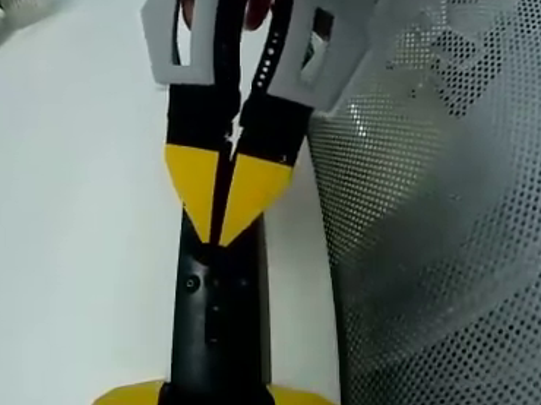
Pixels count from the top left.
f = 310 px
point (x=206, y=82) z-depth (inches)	3.8
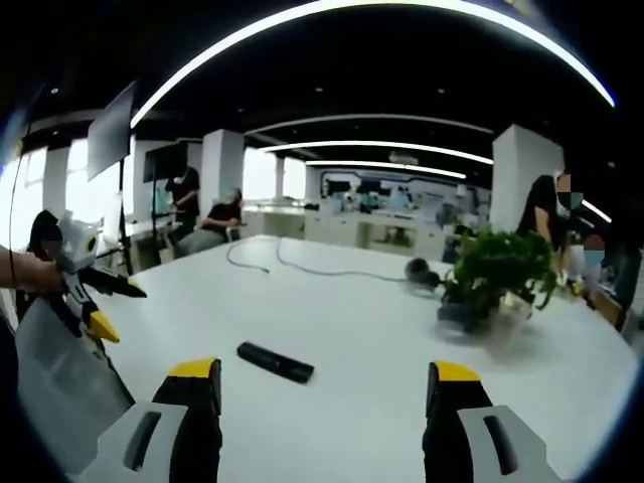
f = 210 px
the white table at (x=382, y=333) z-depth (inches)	17.7
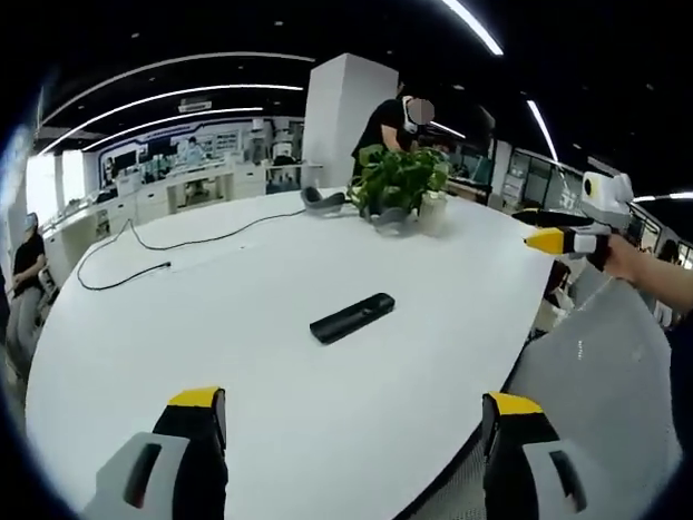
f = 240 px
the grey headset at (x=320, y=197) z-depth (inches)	33.8
